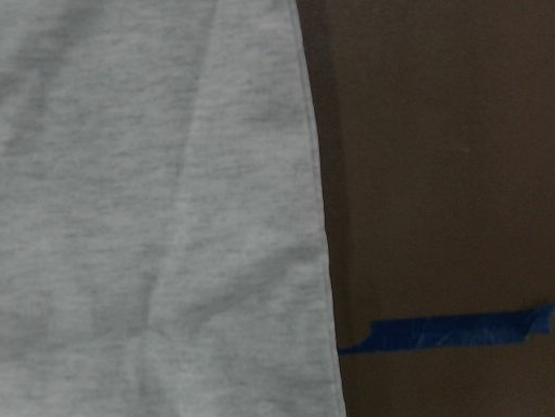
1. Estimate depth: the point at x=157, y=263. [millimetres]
149 mm.
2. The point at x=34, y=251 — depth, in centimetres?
14.9 cm.
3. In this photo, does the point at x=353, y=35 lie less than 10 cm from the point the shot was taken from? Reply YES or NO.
NO.
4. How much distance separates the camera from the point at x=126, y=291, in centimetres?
14.9 cm.
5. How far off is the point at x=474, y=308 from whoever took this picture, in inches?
6.1 in.
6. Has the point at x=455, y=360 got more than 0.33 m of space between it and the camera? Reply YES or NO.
NO.
